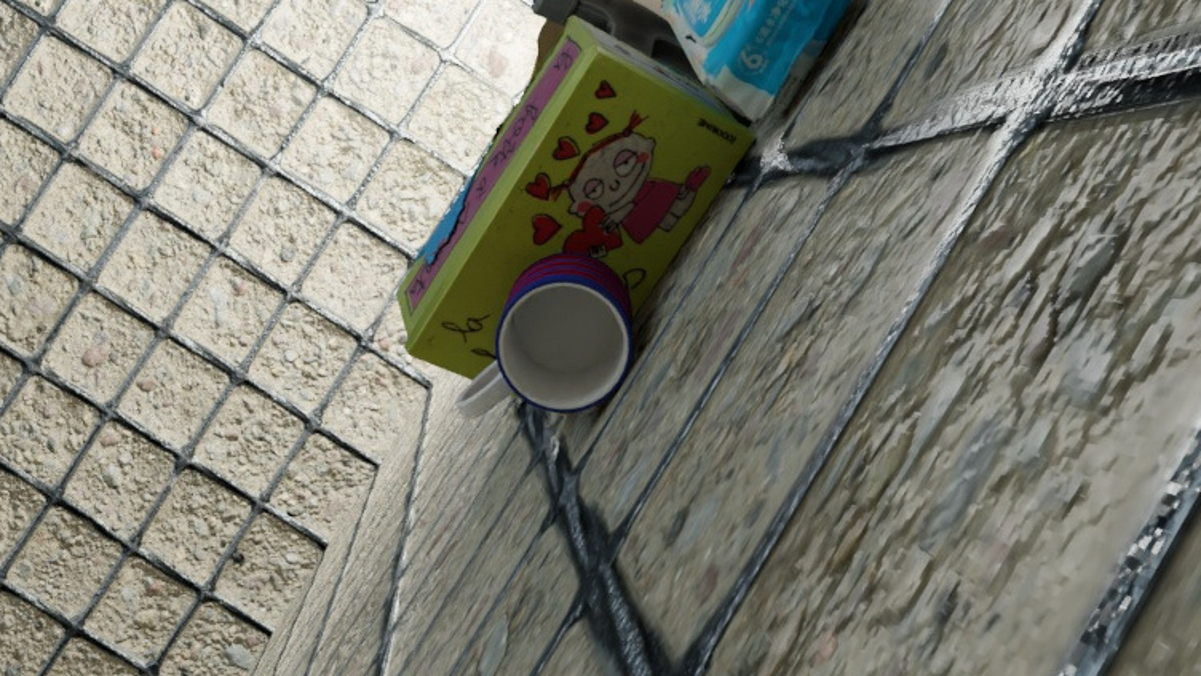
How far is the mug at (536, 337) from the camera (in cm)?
83.0
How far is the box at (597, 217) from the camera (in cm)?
89.9
